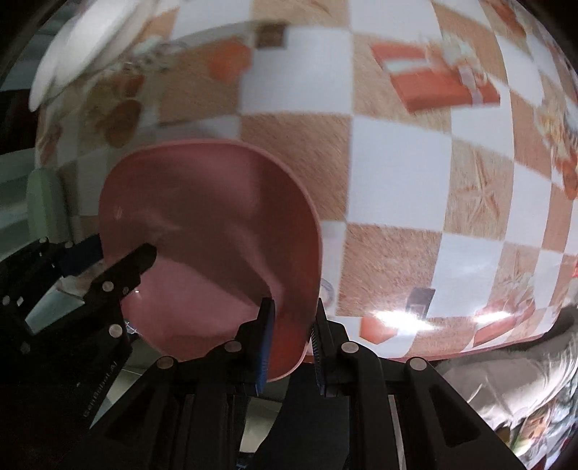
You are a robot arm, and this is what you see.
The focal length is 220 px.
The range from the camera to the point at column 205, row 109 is 13.7 cm.
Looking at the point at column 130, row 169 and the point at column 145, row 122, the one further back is the point at column 145, row 122.
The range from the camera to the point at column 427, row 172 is 12.8 cm.
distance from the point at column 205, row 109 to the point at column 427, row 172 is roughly 16.8 cm
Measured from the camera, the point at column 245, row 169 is 11.2 cm away.
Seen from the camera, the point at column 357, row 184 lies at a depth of 13.9 cm.
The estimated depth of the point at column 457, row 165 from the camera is 12.1 cm.
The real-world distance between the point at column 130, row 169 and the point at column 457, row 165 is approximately 22.7 cm.
